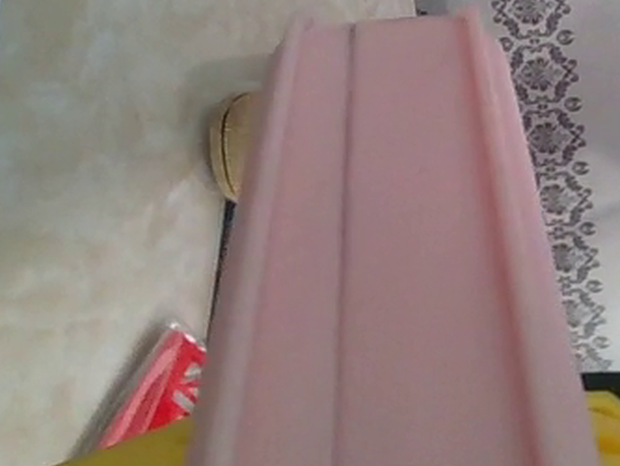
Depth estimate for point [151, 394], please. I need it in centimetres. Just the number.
35.7
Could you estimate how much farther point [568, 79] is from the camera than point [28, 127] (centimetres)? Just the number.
29.9
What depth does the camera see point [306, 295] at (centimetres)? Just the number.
6.8
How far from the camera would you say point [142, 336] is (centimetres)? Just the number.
36.5
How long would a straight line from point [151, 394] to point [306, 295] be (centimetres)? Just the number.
30.5
